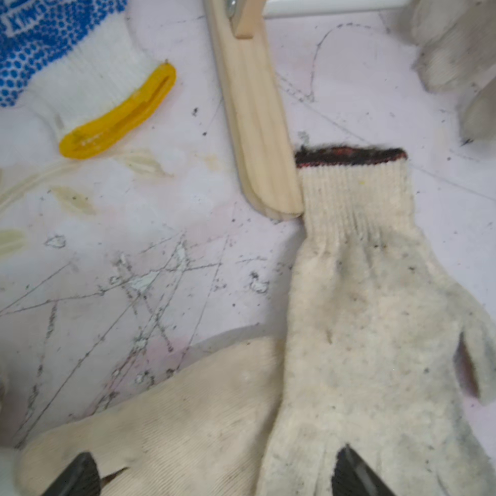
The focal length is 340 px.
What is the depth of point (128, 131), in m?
0.19
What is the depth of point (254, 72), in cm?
19.1
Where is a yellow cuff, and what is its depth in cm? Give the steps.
Pixel: (96, 135)
Edges: (66, 156), (175, 75)
Apparent size = √((175 − 66)² + (156 − 75)²) = 136 px
Actual size ≈ 7.3 cm
Distance from the camera = focal length × actual size / apparent size = 340 × 7.3 / 136 = 18.2 cm
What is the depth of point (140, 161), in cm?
19.2
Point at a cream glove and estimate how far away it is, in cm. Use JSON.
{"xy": [382, 318], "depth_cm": 18.0}
